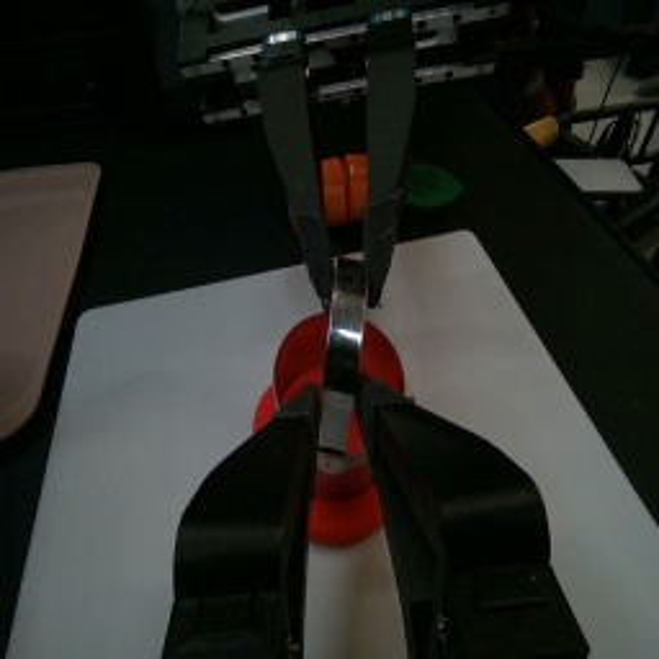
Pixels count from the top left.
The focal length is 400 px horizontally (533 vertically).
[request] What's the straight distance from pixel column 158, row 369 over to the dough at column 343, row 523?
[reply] Straight line: 13 cm.
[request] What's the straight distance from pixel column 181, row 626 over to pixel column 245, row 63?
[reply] Straight line: 16 cm.
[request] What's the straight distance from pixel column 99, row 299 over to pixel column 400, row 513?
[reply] Straight line: 23 cm.
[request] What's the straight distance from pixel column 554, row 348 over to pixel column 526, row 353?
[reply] Straight line: 2 cm.
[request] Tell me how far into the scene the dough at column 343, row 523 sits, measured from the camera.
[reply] Approximately 17 cm.
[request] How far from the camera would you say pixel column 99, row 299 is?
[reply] About 26 cm from the camera.
